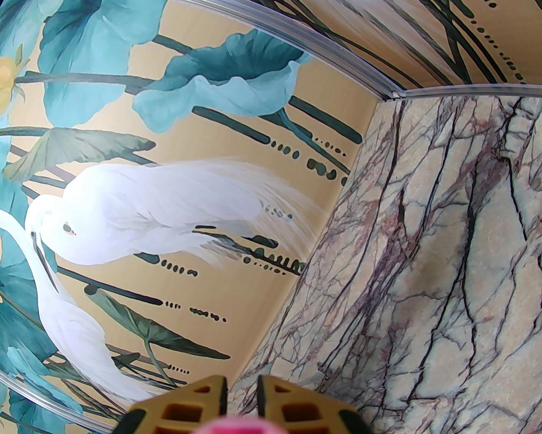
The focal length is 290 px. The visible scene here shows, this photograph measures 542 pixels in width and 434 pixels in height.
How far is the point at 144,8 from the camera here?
388 mm

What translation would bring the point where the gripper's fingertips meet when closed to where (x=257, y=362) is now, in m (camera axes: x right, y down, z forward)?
(0.026, 0.251, 0.455)

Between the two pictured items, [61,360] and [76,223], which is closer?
[76,223]

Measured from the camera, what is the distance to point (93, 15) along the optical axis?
14.75 inches

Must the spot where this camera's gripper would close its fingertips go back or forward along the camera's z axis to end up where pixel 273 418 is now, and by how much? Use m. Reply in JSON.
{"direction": "back", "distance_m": 0.032}

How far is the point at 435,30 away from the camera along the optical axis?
0.224 metres

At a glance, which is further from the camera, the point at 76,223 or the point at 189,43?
the point at 76,223

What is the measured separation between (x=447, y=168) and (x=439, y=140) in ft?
0.150

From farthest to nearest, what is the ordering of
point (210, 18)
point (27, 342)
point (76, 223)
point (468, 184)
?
1. point (27, 342)
2. point (76, 223)
3. point (210, 18)
4. point (468, 184)

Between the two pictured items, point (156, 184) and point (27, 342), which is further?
point (27, 342)

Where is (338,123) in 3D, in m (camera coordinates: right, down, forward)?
(0.179, -0.181, 0.493)

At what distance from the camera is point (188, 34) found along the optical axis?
0.417 meters

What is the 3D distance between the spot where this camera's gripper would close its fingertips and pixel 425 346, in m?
0.229

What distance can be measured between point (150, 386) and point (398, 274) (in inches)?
25.85

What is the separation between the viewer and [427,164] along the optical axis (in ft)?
0.978

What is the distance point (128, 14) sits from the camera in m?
0.387

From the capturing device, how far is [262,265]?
55.3 cm

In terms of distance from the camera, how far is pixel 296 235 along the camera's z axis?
54.4cm

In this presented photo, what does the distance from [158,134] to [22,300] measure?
54.2cm

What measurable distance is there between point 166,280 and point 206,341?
0.573ft

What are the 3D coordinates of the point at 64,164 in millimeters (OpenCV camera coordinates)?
(-342, -105, 454)

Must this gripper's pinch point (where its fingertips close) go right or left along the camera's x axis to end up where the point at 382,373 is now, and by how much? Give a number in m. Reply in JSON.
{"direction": "right", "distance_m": 0.150}

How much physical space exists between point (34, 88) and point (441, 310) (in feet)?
2.409

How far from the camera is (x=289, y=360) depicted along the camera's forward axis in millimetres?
437

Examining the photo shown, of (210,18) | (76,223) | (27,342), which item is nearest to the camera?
(210,18)

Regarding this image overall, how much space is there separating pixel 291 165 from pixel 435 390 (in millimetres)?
429

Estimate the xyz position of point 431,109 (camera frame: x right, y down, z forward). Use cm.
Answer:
(26.4, -15.5, 30.7)
